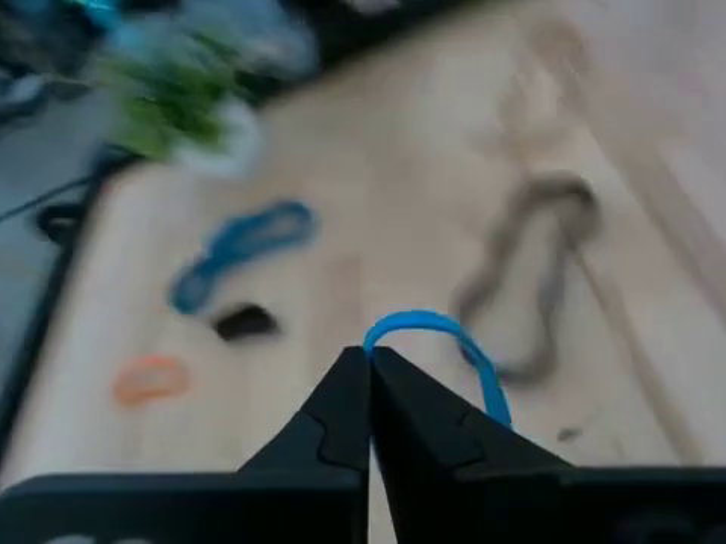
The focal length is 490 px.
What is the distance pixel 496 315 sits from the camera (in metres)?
0.309

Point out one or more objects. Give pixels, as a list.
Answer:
- blue band (445, 340)

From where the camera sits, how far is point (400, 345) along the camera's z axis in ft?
1.056

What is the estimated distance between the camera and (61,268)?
523 millimetres

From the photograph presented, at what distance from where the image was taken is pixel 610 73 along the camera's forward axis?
395mm

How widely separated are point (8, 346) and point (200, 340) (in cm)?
216.9

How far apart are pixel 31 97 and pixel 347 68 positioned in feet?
14.159

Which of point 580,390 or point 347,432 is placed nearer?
point 347,432

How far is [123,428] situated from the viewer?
36.6 cm

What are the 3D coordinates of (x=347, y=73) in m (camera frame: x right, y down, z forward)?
(-0.019, -0.221, 0.547)

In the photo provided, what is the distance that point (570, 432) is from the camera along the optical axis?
25.6 cm

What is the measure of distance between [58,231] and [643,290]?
62.3cm

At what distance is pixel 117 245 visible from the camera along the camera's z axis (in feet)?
1.720

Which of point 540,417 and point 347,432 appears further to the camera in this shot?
point 540,417

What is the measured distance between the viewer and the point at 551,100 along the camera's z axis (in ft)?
1.302

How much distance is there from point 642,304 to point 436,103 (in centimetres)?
25.9

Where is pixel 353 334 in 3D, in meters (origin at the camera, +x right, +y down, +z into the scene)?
(-0.008, 0.043, 0.339)

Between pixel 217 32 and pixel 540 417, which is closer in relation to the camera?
pixel 540 417
